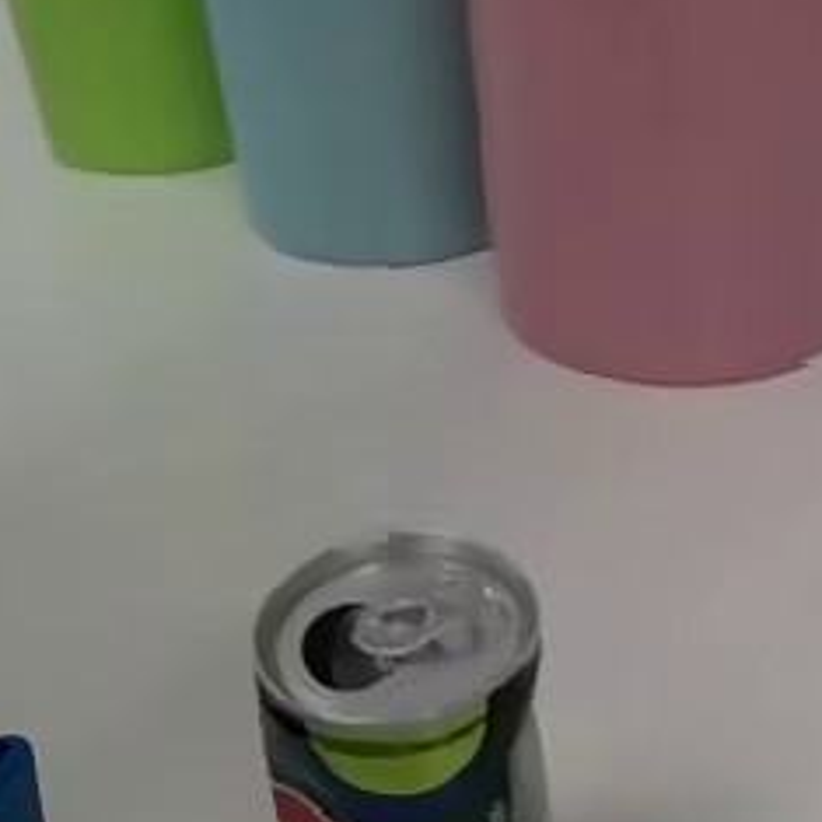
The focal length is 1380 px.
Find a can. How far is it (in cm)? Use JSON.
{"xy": [407, 799], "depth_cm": 23.5}
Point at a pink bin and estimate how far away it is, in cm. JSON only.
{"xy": [676, 19], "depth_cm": 44.1}
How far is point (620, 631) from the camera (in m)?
0.398
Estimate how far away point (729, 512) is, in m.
0.445
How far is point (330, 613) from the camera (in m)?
0.256
